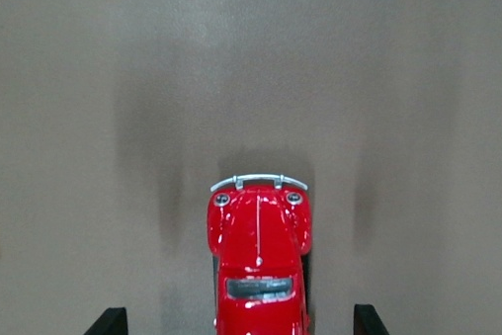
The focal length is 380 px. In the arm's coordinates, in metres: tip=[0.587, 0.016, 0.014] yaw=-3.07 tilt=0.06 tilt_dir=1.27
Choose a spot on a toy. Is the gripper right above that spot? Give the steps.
Toy: pixel (258, 284)
Where the gripper would land: (242, 314)
Gap right in the image ≈ 0.007 m
Gap up in the image ≈ 0.019 m
Image right, in the arm's axes = (cos(yaw), sin(yaw)) = (cos(-3.07), sin(-3.07)) = (-0.997, -0.072)
Image up, in the arm's axes = (-sin(yaw), cos(yaw)) = (0.072, -0.997)
Move = gap right · image right + gap up · image up = 0.007 · (-0.997, -0.072) + 0.019 · (0.072, -0.997) = (-0.006, -0.019) m
Target = tip + move = (0.587, 0.016) + (-0.006, -0.019) = (0.581, -0.003) m
Length of the move = √((-0.006)² + (-0.019)²) = 0.01992 m
Lined up (within 0.02 m)? 0.01992 < 0.02, so yes
